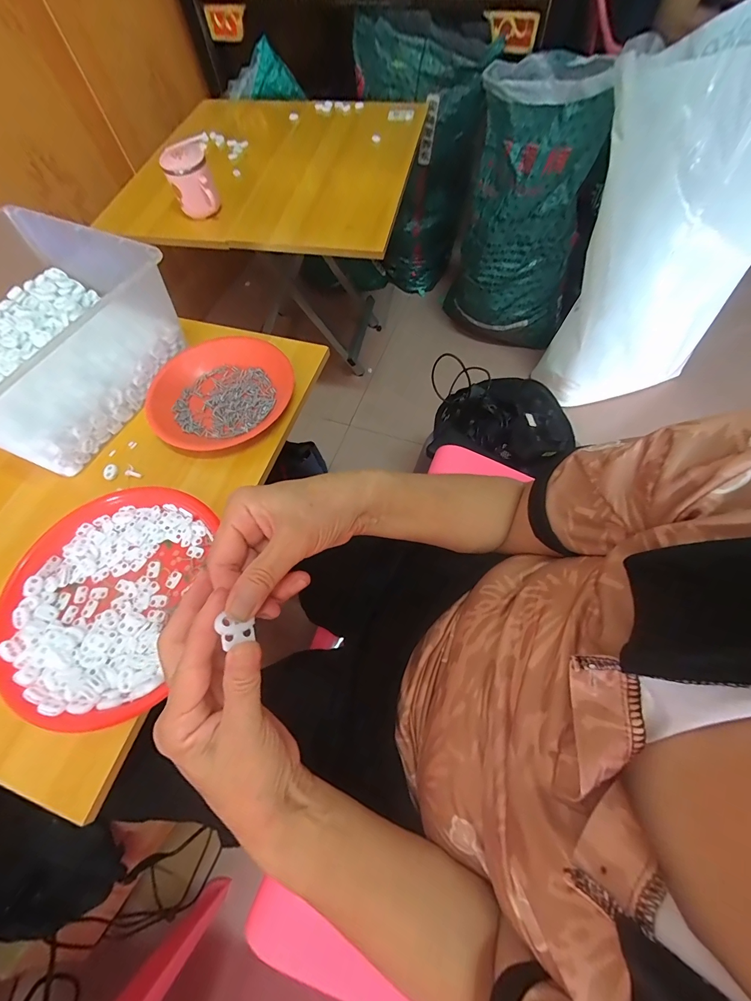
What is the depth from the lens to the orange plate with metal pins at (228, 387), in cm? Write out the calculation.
Edge pixels: (147, 394), (292, 394)
Physical span across the view ~ 20.2 cm
Span in the image = 292 - 147 = 145 px
Focal length ~ 370 px
Depth = focal length * physical span / span in the image = 370 * 20.2 / 145 = 51.5 cm
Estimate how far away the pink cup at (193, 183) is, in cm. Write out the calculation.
Edge pixels: (179, 141), (200, 219)
Physical span across the view ~ 15.2 cm
Span in the image = sqrt((200 - 179)**2 + (219 - 141)**2) = 81 px
Depth = focal length * physical span / span in the image = 370 * 15.2 / 81 = 69.4 cm
